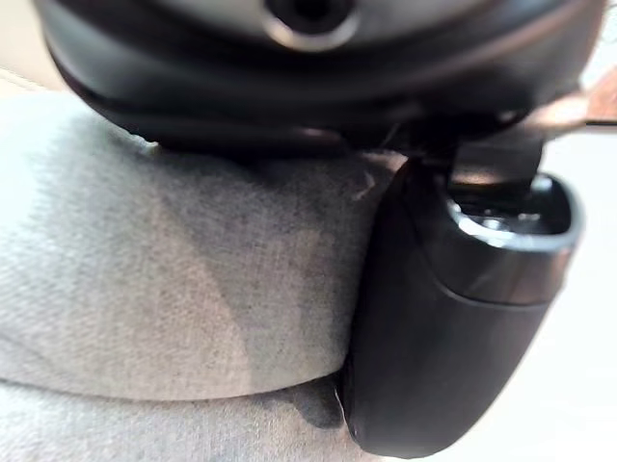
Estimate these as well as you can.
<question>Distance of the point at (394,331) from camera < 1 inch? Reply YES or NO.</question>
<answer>NO</answer>
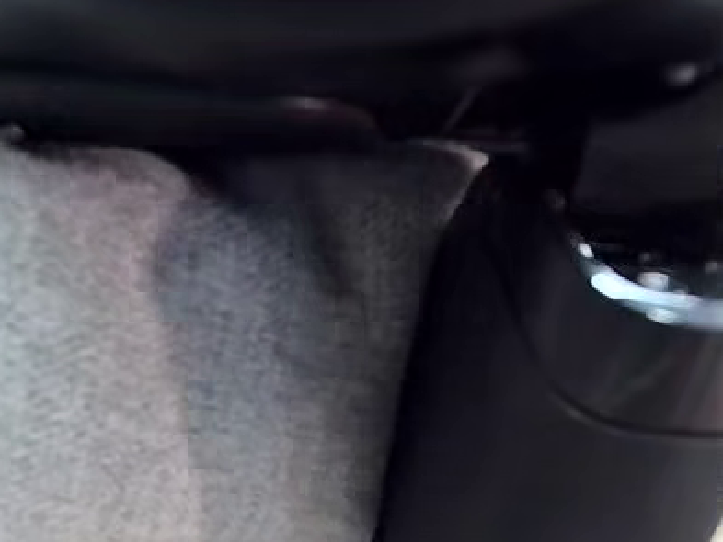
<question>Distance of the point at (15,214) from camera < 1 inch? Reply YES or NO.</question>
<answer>NO</answer>
